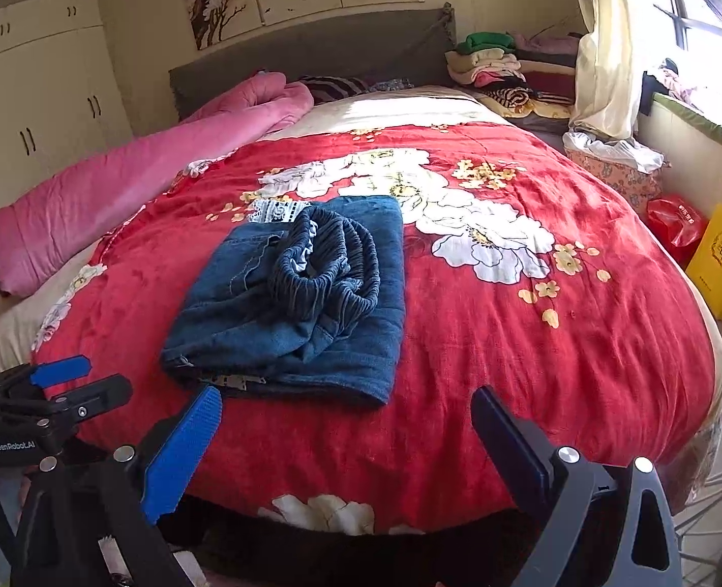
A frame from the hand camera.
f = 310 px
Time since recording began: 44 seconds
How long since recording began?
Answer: 44 seconds
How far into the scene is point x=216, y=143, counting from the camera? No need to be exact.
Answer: Its depth is about 31in.
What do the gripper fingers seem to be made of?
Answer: Plastic, it seems
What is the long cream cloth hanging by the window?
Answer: It is a curtain.
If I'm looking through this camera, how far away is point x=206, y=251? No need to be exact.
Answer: Looks like 14in.
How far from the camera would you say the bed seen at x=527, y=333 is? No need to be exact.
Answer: I'd estimate 8in.
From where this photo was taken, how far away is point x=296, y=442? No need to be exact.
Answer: Roughly 7in from the viewpoint.
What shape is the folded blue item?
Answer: It is roughly rectangular.
